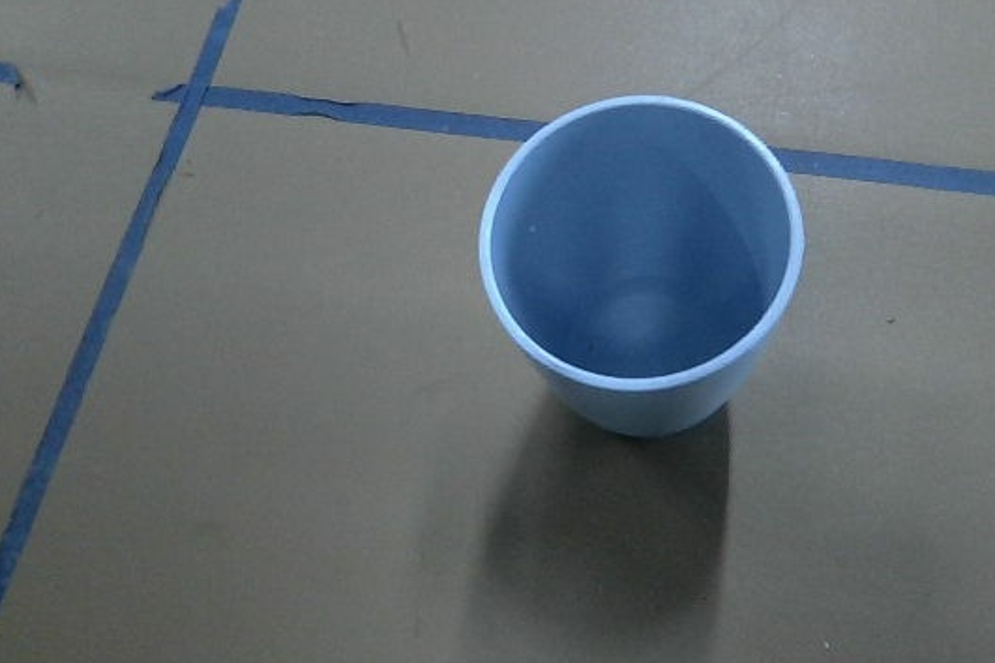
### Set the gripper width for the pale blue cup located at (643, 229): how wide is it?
79 millimeters.

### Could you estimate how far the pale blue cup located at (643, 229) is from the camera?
278 millimeters.

